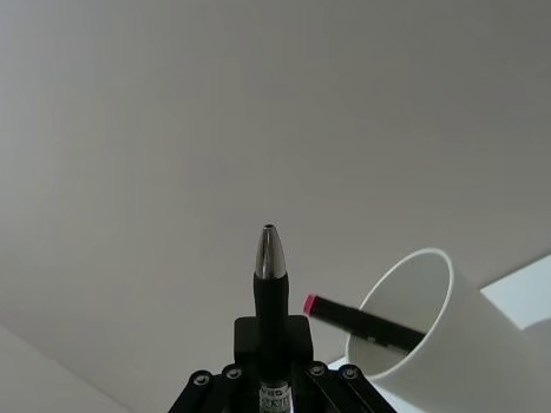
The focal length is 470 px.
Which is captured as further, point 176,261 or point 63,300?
point 63,300

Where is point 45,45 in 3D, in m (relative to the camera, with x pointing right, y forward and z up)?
(-0.201, 0.392, 0.141)

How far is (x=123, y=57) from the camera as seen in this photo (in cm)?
37.6

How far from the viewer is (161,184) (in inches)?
18.10

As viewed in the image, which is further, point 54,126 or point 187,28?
point 54,126

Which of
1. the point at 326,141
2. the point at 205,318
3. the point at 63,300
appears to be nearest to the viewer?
the point at 326,141

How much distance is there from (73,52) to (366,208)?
0.933ft

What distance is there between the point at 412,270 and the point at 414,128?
105mm

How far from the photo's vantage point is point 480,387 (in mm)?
243

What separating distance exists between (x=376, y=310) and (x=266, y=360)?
6.82 inches

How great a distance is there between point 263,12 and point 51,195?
34.3 cm

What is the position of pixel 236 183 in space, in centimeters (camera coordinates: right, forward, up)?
(-3.6, 42.7, 2.1)

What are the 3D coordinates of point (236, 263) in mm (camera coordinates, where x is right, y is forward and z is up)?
(-42, 502, -61)

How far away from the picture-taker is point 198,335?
24.27 inches

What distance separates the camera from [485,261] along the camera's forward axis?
1.307 ft

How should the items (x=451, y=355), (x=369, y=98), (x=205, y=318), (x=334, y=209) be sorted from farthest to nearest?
1. (x=205, y=318)
2. (x=334, y=209)
3. (x=369, y=98)
4. (x=451, y=355)

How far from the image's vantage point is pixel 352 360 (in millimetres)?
291

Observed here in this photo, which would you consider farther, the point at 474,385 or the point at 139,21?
the point at 139,21

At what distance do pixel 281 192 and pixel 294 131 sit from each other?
67mm

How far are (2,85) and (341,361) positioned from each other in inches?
18.13

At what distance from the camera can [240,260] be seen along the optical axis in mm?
496

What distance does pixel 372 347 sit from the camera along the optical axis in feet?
0.98

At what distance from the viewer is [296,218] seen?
432 mm
